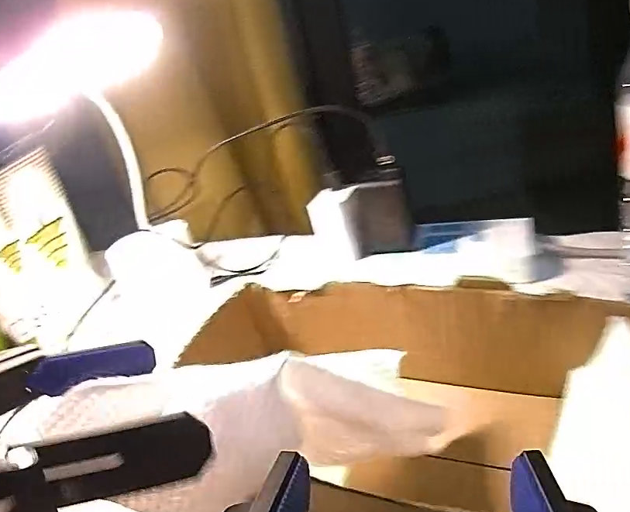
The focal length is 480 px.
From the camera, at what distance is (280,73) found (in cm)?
58.1

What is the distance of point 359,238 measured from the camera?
0.407 m

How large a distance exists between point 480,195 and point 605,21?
0.398 m

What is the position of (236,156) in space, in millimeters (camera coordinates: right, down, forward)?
(-111, -139, 649)

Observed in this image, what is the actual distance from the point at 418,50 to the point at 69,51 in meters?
0.587

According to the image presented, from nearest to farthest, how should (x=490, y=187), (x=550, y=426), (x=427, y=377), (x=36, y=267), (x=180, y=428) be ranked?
(x=180, y=428) < (x=550, y=426) < (x=427, y=377) < (x=36, y=267) < (x=490, y=187)

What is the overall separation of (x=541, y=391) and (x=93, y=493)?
0.789 feet

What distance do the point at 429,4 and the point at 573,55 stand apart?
0.824 feet

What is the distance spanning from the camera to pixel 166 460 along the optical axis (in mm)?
106

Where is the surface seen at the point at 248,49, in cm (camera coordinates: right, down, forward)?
(-9.1, -25.6, 55.2)

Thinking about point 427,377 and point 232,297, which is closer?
point 427,377

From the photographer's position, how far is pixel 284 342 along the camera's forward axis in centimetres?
33.6

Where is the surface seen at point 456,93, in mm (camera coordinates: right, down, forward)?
(222, -279, 744)

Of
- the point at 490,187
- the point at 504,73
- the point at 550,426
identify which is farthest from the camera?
the point at 490,187

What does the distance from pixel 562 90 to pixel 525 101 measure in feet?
0.229

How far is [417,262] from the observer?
1.262 feet

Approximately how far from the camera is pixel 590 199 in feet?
2.531

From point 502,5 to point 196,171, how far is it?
53.5cm

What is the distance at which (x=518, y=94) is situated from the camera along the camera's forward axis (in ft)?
2.372

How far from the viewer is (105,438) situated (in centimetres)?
10.0

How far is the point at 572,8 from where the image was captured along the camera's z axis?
63.3 centimetres

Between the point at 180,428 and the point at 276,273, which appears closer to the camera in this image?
the point at 180,428

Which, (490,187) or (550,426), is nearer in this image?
(550,426)
